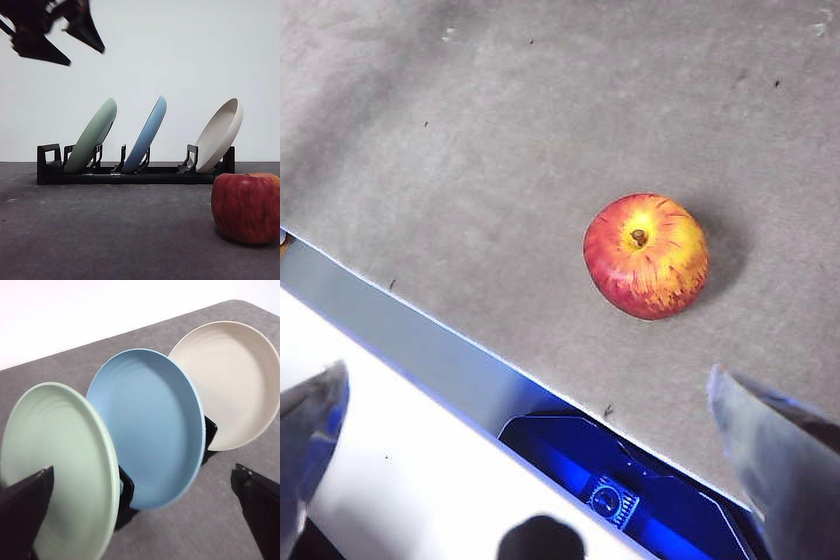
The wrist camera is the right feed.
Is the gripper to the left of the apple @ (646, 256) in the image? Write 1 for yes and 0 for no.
1
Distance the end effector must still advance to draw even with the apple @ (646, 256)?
About 15.9 cm along the axis.
